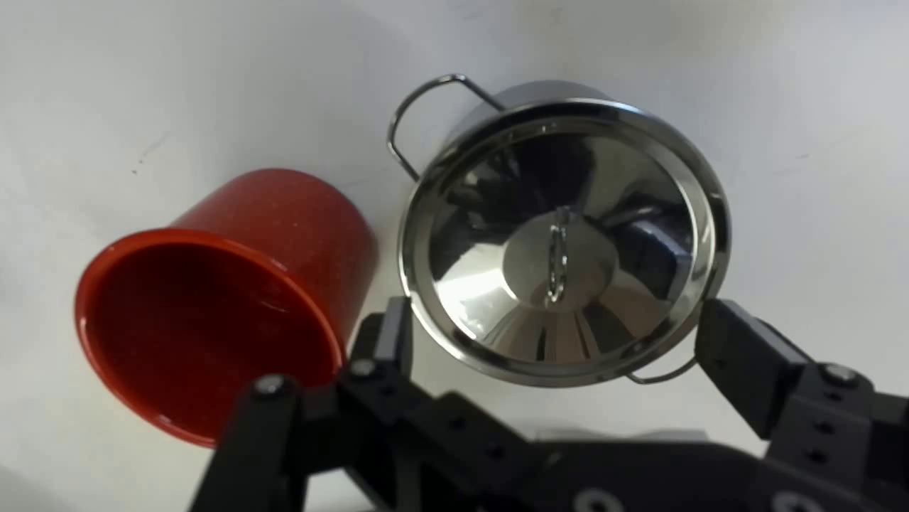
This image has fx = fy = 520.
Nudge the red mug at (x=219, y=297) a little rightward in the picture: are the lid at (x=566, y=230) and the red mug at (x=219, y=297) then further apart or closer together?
closer together
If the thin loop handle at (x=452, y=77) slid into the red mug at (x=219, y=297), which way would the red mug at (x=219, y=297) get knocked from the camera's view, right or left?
left
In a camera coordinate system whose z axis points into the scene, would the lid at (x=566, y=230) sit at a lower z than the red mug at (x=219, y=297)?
yes
